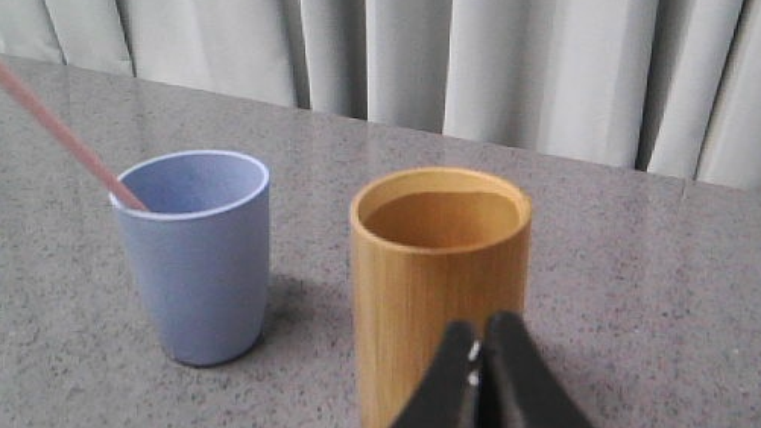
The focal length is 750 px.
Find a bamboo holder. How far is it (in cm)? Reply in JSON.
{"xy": [441, 232], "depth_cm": 38.0}
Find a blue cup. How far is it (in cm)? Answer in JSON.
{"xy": [198, 251], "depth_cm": 37.1}
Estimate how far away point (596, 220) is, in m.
0.592
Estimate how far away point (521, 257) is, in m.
0.326
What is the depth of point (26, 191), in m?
0.591
